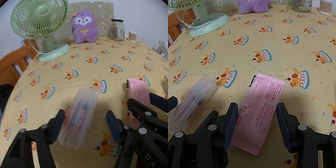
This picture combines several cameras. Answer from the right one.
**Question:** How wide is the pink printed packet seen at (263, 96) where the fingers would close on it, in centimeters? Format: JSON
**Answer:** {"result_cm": 3.8}

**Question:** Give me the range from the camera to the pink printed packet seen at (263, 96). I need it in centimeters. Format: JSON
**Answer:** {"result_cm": 12.6}

